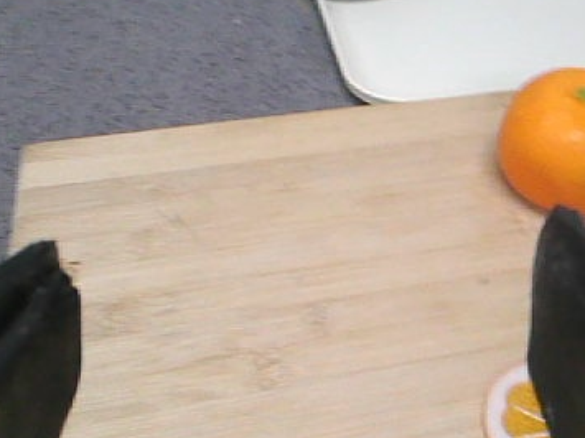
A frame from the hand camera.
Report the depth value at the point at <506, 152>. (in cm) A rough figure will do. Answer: 38 cm
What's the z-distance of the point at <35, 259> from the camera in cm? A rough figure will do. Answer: 10 cm
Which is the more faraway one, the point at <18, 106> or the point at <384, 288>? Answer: the point at <18, 106>
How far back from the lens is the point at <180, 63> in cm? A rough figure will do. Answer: 50 cm
